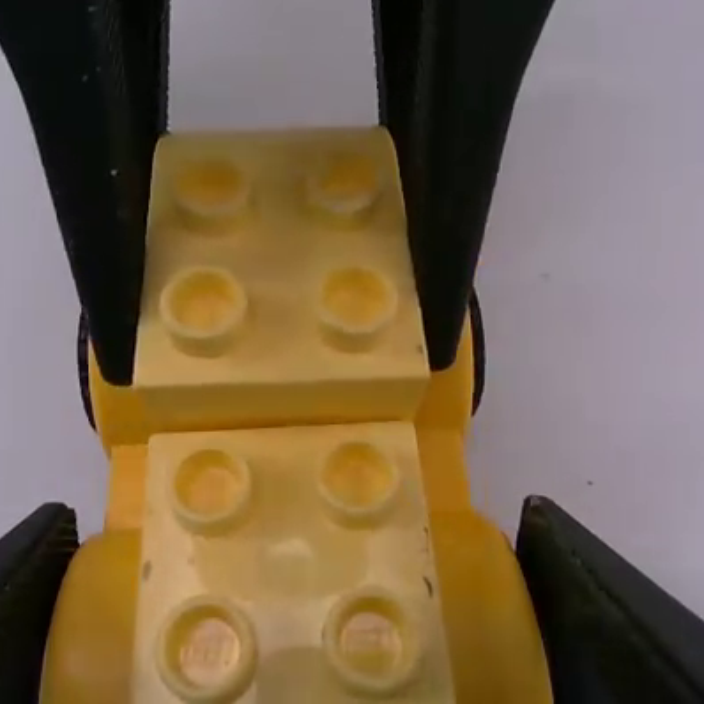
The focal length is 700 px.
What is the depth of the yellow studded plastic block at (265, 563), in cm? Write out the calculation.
Actual span ≈ 3.1 cm
Opposite edges: (140, 563), (432, 563)
Span in pixels = 432 - 140 = 292 px
Distance = focal length * actual span / span in pixels = 700 * 3.1 / 292 = 7.4 cm
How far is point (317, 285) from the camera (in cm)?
8.4
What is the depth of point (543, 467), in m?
0.119
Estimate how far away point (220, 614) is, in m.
0.070
